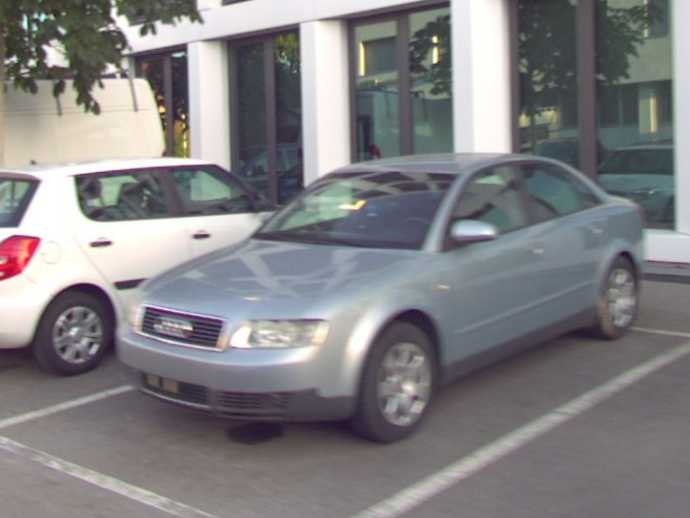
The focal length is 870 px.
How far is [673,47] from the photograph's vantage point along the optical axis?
9569 mm

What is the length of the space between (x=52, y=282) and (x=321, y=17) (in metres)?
7.75

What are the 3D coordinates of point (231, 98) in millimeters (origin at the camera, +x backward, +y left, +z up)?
(-14488, 1939, 2623)

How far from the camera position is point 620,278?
21.6ft

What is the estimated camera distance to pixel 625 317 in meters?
6.73

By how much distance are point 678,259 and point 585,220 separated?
381 centimetres

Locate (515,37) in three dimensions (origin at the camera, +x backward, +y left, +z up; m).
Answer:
(-10.97, -2.11, 2.71)

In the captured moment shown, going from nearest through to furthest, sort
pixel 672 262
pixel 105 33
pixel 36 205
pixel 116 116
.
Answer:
pixel 36 205 < pixel 105 33 < pixel 672 262 < pixel 116 116

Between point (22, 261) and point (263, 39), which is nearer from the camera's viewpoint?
point (22, 261)

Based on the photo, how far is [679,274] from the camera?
9618mm

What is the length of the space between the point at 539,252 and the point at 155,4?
4836 mm

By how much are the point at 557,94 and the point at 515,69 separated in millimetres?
5208

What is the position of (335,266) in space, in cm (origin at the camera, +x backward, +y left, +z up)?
(-477, 6, -3)

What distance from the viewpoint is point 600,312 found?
6396mm

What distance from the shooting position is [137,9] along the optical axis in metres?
8.58

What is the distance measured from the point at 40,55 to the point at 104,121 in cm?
298

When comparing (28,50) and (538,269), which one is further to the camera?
(28,50)

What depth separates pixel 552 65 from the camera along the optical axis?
1518 centimetres

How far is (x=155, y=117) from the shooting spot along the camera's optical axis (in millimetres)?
11999

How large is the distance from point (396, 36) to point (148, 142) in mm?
3758

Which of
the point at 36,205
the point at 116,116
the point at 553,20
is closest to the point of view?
the point at 36,205

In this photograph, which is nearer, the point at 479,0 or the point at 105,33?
the point at 105,33

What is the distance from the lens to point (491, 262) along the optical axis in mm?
5291
